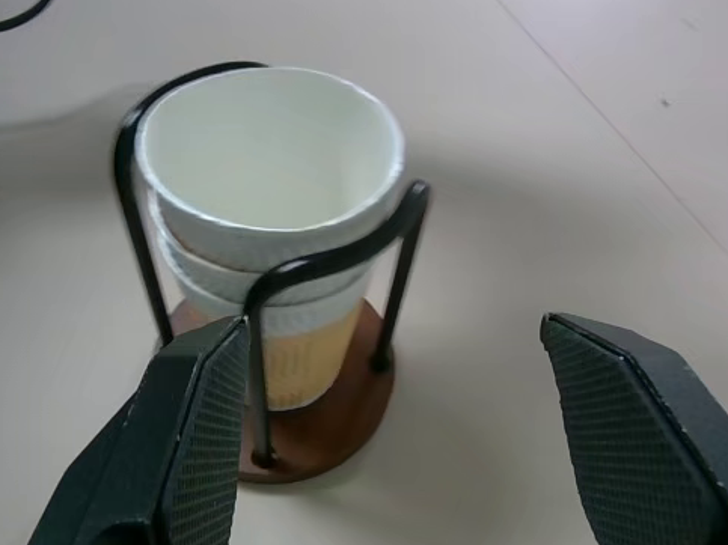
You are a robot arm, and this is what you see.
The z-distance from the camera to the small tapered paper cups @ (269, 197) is 8 in.
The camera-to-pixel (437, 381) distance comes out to 11 in.
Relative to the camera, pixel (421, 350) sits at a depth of 11 in.
